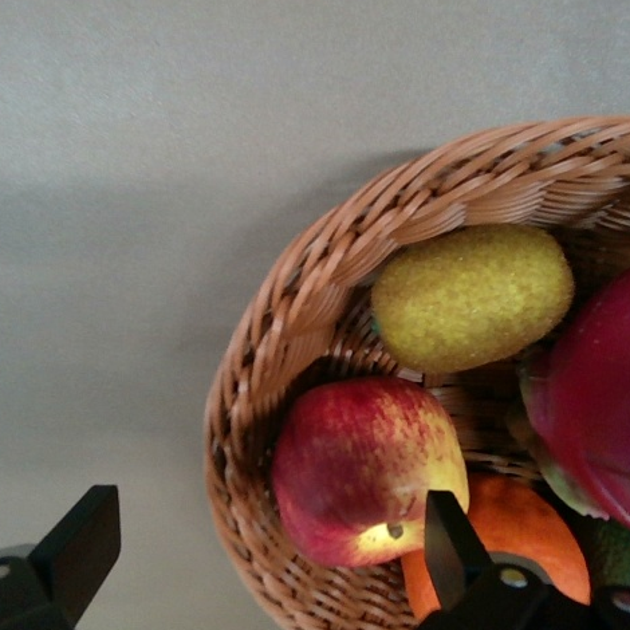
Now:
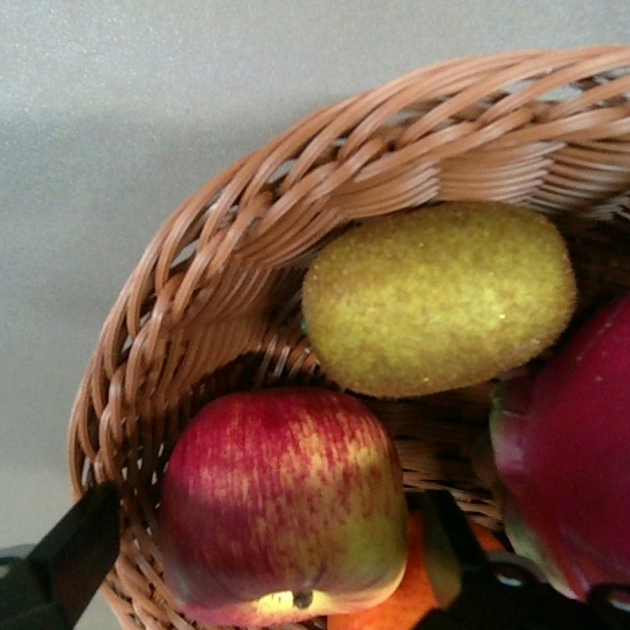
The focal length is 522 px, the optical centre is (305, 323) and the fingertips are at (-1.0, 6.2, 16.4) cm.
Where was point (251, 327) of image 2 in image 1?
[324, 336]
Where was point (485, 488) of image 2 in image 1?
[519, 450]
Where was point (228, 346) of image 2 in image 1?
[310, 352]
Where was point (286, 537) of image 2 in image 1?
[385, 477]
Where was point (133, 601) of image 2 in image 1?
[253, 559]
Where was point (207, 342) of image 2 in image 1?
[299, 348]
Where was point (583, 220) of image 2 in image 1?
[573, 230]
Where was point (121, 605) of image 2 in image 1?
[242, 564]
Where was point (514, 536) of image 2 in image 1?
[548, 475]
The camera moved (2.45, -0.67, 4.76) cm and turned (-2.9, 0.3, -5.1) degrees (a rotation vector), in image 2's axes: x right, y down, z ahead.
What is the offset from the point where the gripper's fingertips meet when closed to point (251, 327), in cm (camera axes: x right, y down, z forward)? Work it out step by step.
Match in image 1: (324, 336)
Lens distortion: small
Corrected for the turn = (324, 336) rotated by (2.9, -0.3, 5.1) degrees = (321, 311)
Disparity in x = 321 − 251 = 70 px
Pixels from centre = 321 − 305 = 16 px
Depth = (focal length × move right − pixels from centre × move ahead) ÷ disparity = (522 × 2.45 − 16 × 4.76) ÷ 70 = (1278.9 − 76.16) ÷ 70 = 1202.74 ÷ 70 = 17.2 cm
Right of the camera = (x − centre x) × depth ÷ focal length = (251 − 305) × 17.2 ÷ 522 = -1.8 cm
Down from the camera = (y − centre y) × depth ÷ focal length = (327 − 323) × 17.2 ÷ 522 = 0.1 cm
From the fingertips = (right, down, depth) − fingertips = (-1.8, 0.1, 17.2) − (-1.0, 6.2, 16.4) = (-0.8, -6.1, 0.8) cm
Would the fingertips close on that exact spot? no
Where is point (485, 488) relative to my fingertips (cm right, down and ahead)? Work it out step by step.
Match in image 1: (519, 450)
Lens distortion: small
Corrected for the turn = (519, 450) rotated by (2.9, -0.3, 5.1) degrees = (503, 440)
Disparity in y = 440 − 488 = -48 px
Pixels from centre = 440 − 323 = 117 px
Depth = (focal length × move down − pixels from centre × move ahead) ÷ disparity = (522 × (-0.67) − 117 × 4.76) ÷ (-48) = (-349.74 − 556.92) ÷ (-48) = -906.66 ÷ (-48) = 18.9 cm
Right of the camera = (x − centre x) × depth ÷ focal length = (485 − 305) × 18.9 ÷ 522 = 6.5 cm
Down from the camera = (y − centre y) × depth ÷ focal length = (488 − 323) × 18.9 ÷ 522 = 6.0 cm
From the fingertips = (right, down, depth) − fingertips = (6.5, 6.0, 18.9) − (-1.0, 6.2, 16.4) = (7.5, -0.2, 2.5) cm
Would the fingertips close on that exact spot? no
